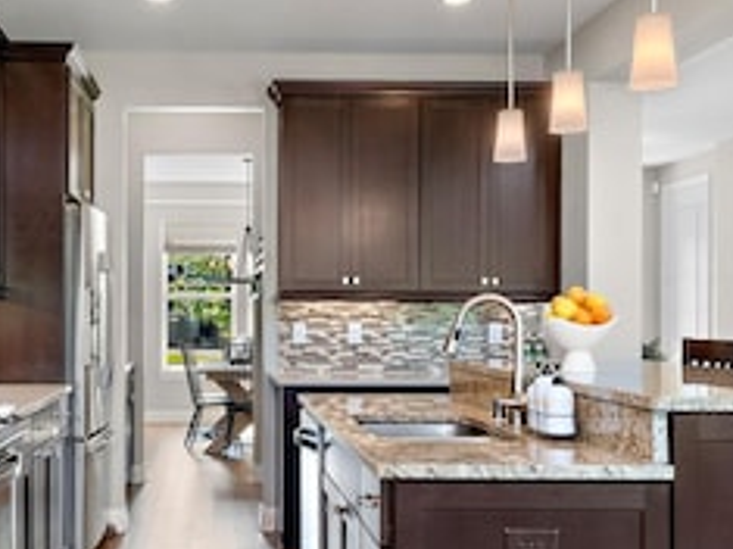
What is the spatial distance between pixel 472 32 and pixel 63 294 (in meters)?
2.56

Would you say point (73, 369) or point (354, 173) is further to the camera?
point (354, 173)

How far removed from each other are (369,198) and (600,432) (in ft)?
10.1

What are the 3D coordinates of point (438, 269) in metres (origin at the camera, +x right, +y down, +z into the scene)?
(0.37, -0.03, 5.66)

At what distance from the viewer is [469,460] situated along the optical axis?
2.35m

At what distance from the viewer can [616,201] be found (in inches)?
216

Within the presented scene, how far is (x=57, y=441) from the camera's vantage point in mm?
4148

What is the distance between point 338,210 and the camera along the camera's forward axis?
5.59m

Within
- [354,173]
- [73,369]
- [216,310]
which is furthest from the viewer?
[216,310]

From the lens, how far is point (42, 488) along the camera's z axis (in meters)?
3.85

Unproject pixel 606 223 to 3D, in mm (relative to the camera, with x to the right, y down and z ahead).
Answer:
(1203, -265, 5461)

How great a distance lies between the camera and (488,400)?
3496 millimetres

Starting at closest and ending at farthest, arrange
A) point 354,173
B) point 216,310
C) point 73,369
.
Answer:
point 73,369
point 354,173
point 216,310

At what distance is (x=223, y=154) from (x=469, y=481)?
6.47m

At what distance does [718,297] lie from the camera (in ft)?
28.2

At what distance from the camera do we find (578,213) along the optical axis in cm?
558

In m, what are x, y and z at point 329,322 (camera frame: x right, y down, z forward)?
(-0.23, 0.27, 5.86)

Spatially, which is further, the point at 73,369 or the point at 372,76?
the point at 372,76

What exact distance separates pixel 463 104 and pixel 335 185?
83cm

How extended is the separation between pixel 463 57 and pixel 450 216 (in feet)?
3.16

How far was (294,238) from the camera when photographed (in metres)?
5.55

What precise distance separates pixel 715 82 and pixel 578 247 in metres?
1.77
